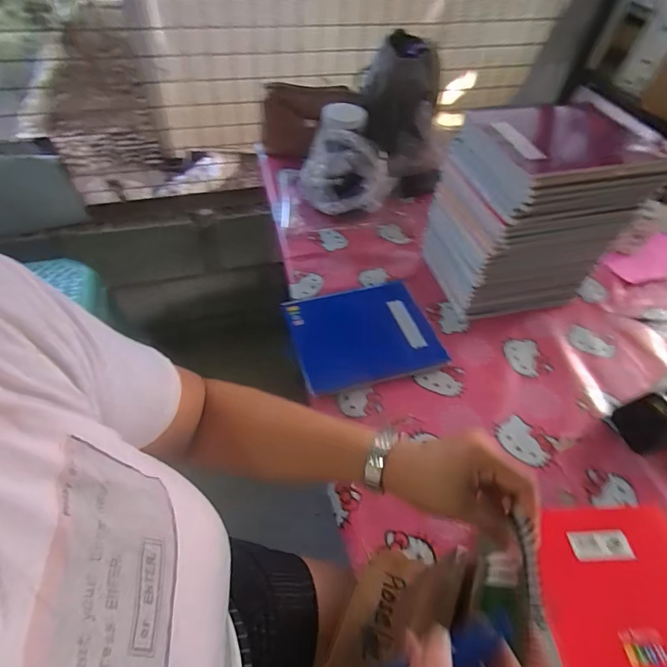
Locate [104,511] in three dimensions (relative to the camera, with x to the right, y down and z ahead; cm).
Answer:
(-12.7, 9.8, 21.9)

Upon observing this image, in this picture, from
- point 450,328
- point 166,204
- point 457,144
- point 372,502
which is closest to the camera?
point 372,502

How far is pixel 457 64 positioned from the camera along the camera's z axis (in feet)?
3.805

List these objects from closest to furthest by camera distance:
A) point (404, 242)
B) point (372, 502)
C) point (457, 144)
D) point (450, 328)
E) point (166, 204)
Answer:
point (372, 502), point (457, 144), point (450, 328), point (404, 242), point (166, 204)

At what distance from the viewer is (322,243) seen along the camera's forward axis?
2.899 ft

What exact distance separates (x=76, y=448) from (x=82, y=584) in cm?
6.8

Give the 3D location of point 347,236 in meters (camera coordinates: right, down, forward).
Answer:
(0.031, -0.215, 0.910)

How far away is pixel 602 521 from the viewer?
52.1 cm

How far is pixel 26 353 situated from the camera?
21.1 centimetres

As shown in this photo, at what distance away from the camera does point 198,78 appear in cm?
98.3

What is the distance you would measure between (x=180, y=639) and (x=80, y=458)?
0.119 m

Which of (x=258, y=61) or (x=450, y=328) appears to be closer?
(x=450, y=328)

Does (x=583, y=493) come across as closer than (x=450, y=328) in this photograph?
Yes

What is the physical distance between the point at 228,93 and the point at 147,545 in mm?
1087

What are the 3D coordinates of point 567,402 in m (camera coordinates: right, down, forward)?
(0.382, 0.113, 0.673)

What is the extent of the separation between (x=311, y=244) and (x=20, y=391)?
2.375ft

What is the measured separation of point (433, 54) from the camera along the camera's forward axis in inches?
38.09

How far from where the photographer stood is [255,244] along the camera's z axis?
4.347ft

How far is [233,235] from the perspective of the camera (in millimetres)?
1307

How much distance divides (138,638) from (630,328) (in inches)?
35.44

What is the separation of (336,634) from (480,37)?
1372 millimetres

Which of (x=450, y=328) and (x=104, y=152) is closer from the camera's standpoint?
(x=450, y=328)

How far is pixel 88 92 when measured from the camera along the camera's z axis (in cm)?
94.9
